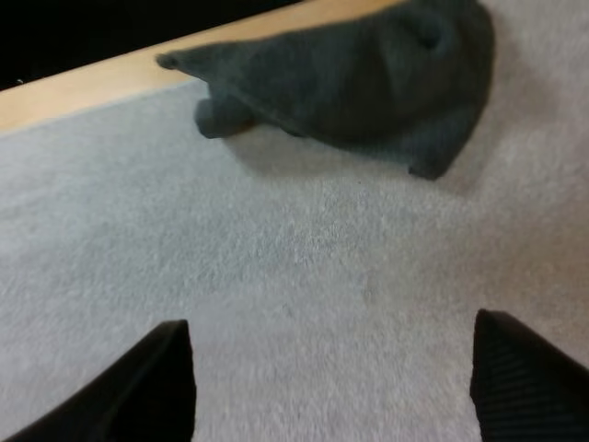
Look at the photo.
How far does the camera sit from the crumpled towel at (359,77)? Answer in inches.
Approximately 17.4 in.
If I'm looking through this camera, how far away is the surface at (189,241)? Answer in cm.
It's 48.9 cm away.
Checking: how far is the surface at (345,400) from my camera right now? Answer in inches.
That's 15.6 in.
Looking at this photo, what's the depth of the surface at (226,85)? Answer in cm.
Its depth is about 48.9 cm.
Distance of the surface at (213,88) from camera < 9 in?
no
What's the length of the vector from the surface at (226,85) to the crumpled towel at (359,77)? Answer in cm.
Roughly 12.0 cm.
